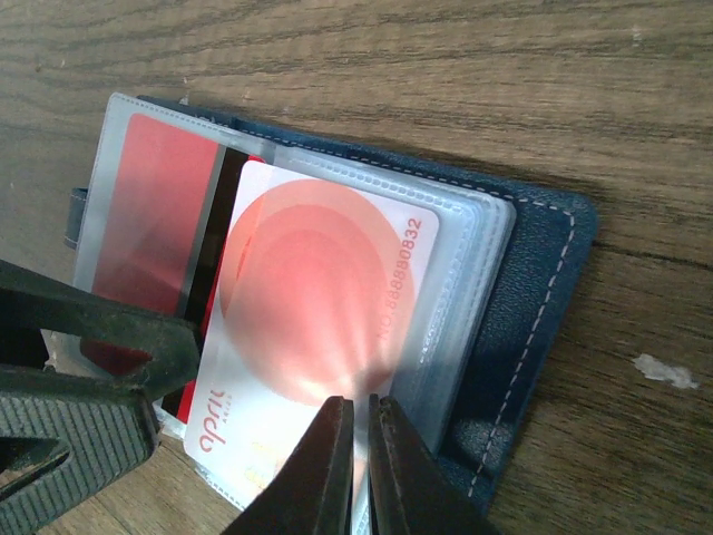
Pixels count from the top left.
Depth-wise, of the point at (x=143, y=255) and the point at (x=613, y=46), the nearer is the point at (x=613, y=46).
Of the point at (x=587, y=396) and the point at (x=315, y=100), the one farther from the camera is the point at (x=315, y=100).
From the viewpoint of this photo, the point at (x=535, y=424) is nine centimetres away.
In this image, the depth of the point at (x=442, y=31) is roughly ten centimetres.
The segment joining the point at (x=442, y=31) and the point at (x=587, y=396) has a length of nine centimetres.
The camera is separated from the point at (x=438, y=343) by nine centimetres.
